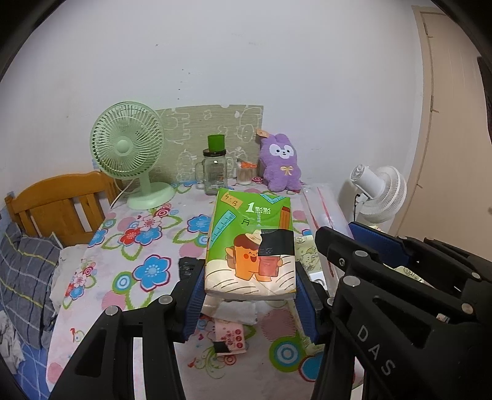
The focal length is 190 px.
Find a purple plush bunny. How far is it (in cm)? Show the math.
Position in the image: (280, 163)
Opposite edges: (264, 166), (297, 159)
Apparent size = sqrt((297 - 264)**2 + (166 - 159)**2) = 34 px
Real size ~ 11.9 cm
Depth = focal length * real size / apparent size = 190 * 11.9 / 34 = 66.5 cm
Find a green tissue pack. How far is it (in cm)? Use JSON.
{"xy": [251, 246], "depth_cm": 10.9}
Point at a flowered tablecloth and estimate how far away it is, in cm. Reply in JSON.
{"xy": [148, 246], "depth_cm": 38.4}
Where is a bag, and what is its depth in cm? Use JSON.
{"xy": [323, 209], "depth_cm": 14.1}
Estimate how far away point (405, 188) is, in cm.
59.8
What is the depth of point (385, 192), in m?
0.659
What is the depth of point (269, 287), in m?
0.098
